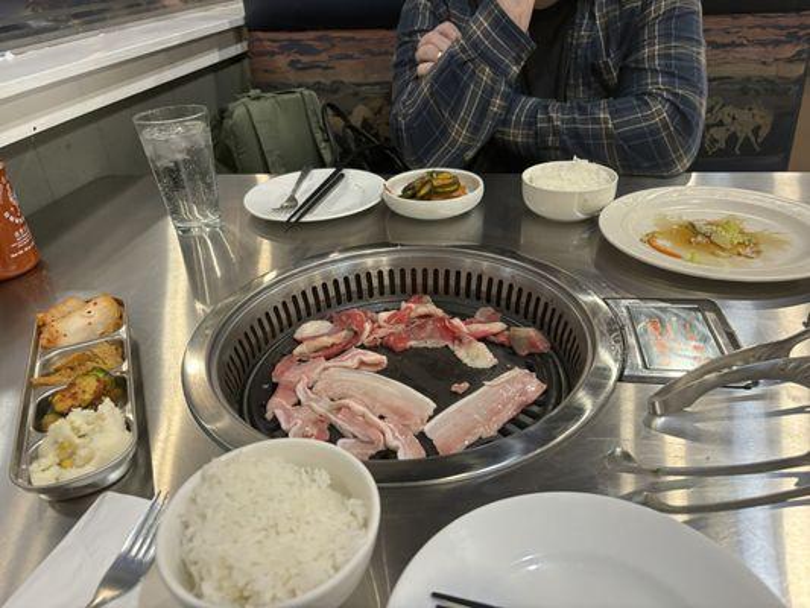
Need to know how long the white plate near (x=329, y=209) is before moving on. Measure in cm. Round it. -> 17
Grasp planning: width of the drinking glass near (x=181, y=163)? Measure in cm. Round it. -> 7
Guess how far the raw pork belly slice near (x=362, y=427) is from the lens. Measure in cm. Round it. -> 67
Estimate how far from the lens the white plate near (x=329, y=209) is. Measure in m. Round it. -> 0.94
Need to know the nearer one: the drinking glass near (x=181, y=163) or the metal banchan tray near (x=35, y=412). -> metal banchan tray
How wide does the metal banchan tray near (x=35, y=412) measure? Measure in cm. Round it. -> 9
